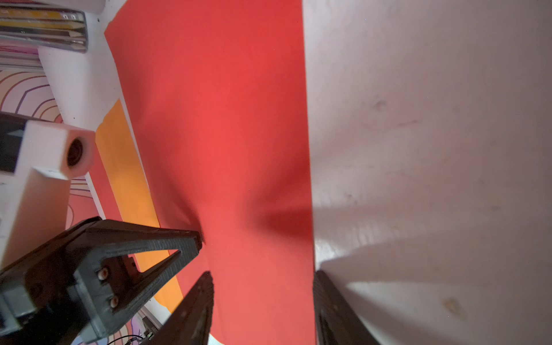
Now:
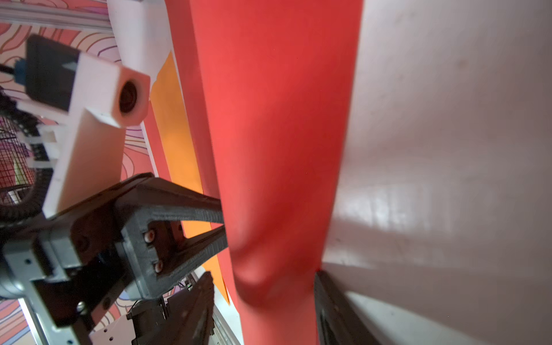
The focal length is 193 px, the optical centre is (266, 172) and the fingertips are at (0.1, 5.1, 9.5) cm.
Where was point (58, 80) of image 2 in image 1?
[3, 147]
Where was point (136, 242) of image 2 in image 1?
[89, 282]
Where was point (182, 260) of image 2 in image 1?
[138, 291]
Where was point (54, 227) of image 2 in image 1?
[5, 280]
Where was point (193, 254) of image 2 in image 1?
[148, 283]
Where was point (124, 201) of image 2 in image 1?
[75, 245]
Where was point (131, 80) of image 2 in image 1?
[78, 138]
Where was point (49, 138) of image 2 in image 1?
out of view
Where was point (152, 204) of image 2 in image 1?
[104, 243]
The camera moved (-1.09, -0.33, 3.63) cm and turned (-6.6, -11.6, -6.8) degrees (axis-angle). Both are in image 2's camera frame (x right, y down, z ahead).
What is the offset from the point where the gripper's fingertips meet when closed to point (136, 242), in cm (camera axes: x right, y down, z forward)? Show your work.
Same point in image 1: (89, 282)
Lens distortion: small, but non-square pixels can throw off triangulation
Estimated depth ≈ 12.3 cm
Right of the camera ≈ -8.3 cm
Down from the camera ≈ 4.2 cm
Offset = (right, down, depth) − fingertips = (-8.3, 4.2, 12.3) − (0.1, 5.1, 9.5) = (-8.4, -0.9, 2.8) cm
Between the fingers? no
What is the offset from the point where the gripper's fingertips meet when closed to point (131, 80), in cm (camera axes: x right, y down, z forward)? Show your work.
Same point in image 1: (78, 138)
Lens distortion: small, but non-square pixels can throw off triangulation
Estimated depth ≈ 11.5 cm
Right of the camera ≈ -8.0 cm
Down from the camera ≈ -5.1 cm
Offset = (right, down, depth) − fingertips = (-8.0, -5.1, 11.5) − (0.1, 5.1, 9.5) = (-8.1, -10.2, 2.0) cm
Between the fingers? no
